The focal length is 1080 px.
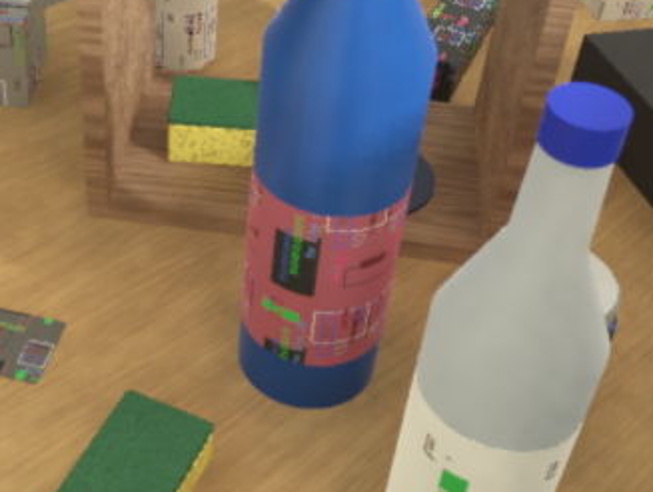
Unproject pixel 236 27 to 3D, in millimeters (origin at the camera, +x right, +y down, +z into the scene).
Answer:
(-83, -202, 987)

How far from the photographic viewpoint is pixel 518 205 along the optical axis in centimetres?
42.6

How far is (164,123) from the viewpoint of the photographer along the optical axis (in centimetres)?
84.1

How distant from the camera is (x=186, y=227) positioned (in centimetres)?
77.3

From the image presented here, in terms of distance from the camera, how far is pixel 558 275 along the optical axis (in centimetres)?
42.9

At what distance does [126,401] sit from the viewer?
0.615 m

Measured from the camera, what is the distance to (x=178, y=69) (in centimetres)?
91.2

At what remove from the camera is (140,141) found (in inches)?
32.29

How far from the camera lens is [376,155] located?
0.539 m

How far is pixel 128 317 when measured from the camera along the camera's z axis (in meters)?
0.704
